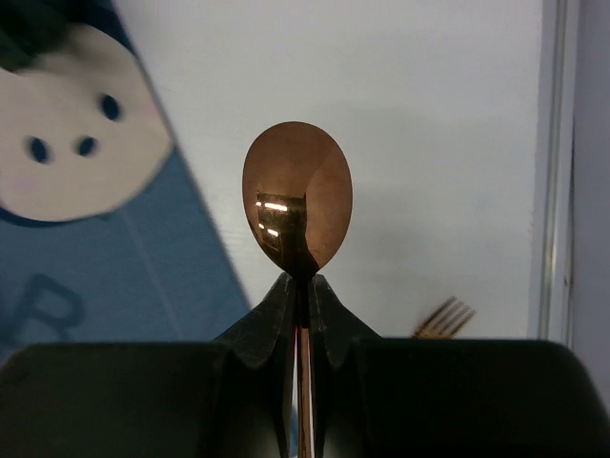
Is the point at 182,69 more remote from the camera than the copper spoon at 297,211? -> Yep
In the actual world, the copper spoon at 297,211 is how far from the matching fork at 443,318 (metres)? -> 0.188 m
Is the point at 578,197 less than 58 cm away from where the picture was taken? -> Yep
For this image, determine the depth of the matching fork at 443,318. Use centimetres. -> 26.9 cm
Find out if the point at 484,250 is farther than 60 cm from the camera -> Nope
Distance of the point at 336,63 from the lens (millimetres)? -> 278 mm
